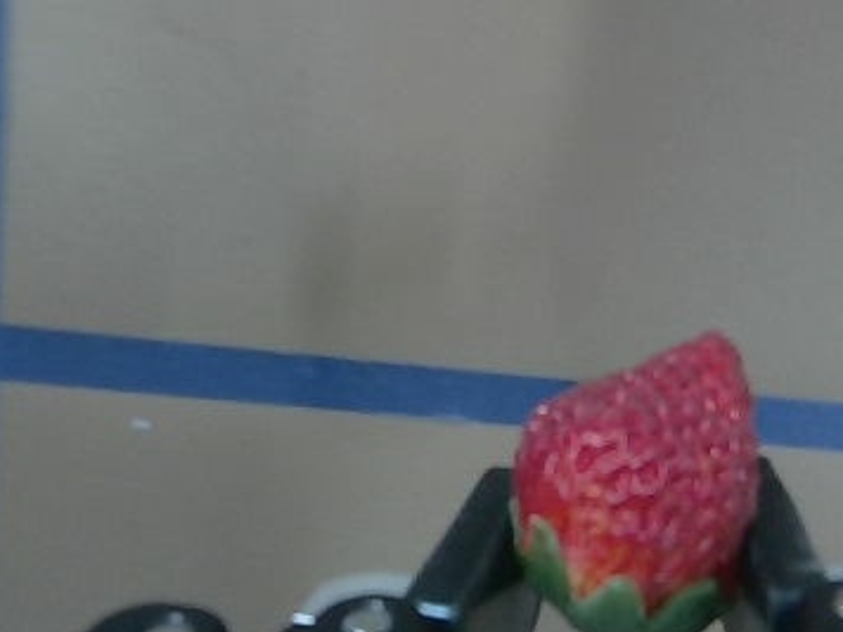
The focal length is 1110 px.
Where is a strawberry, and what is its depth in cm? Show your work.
Position in the image: (633, 502)
Edges: (598, 379), (698, 630)
Size in the image = √((698 − 598)² + (630 − 379)²) = 270 px
Real size ≈ 3.3 cm
Distance = focal length × real size / size in the image = 1110 × 3.3 / 270 = 13.6 cm
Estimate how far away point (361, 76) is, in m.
0.175
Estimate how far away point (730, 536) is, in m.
0.134
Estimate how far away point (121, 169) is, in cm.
17.2
